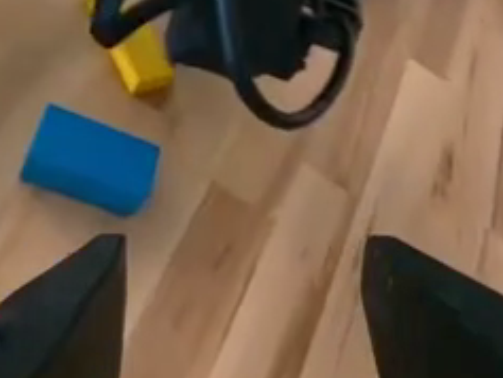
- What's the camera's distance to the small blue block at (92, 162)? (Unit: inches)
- 13.0 in or so.
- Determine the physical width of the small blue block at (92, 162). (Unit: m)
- 0.040 m, roughly.
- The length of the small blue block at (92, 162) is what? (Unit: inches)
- Best guess, 2.4 in.
